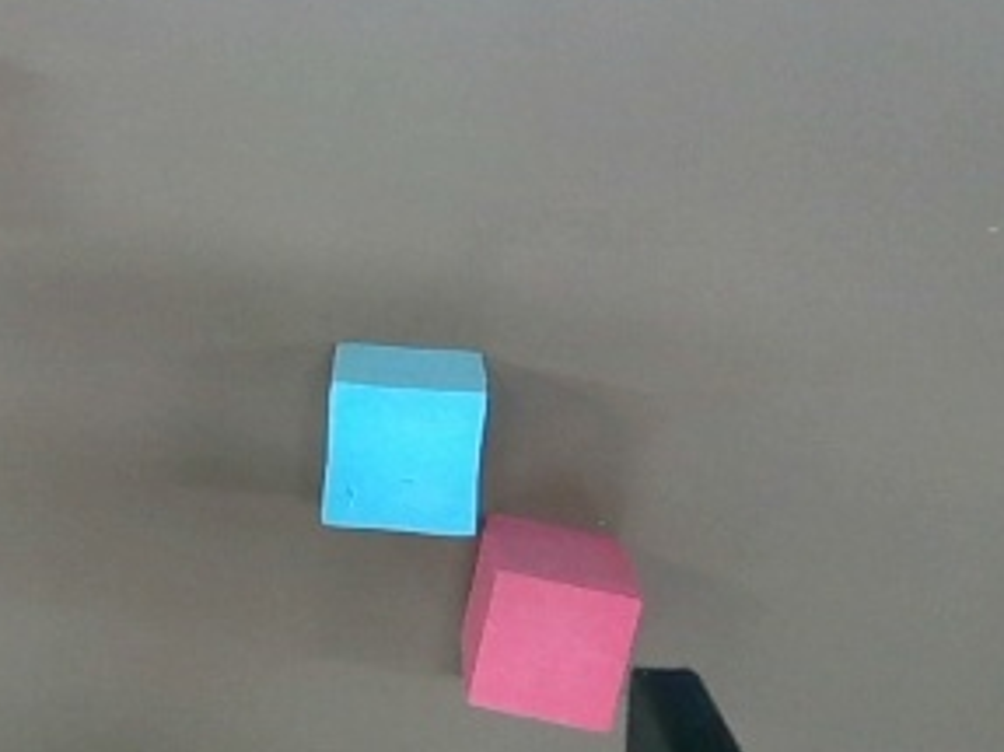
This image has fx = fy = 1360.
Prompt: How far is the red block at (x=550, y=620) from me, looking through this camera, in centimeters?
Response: It's about 53.0 cm away.

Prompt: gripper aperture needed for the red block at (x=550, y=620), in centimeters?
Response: Close to 6.7 cm.

